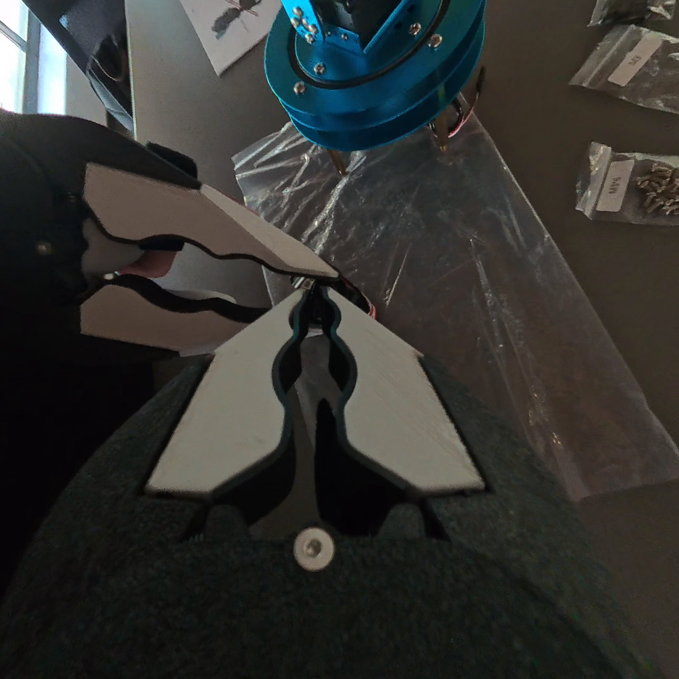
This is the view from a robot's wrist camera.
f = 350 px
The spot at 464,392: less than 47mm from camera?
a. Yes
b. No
b. No
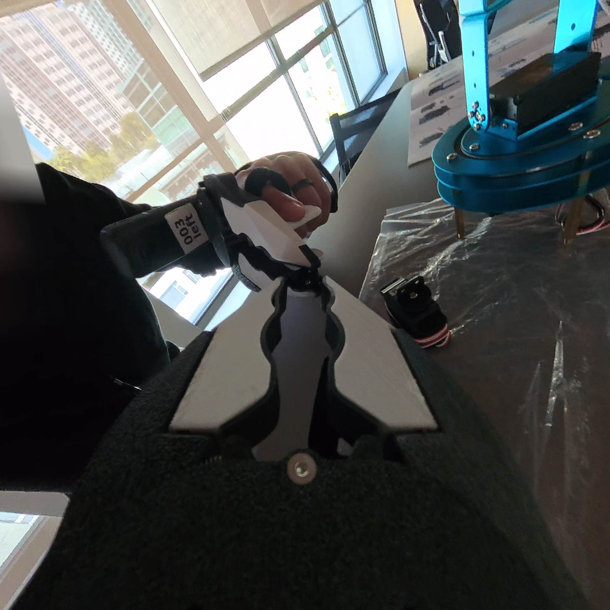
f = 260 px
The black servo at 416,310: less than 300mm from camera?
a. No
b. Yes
b. Yes
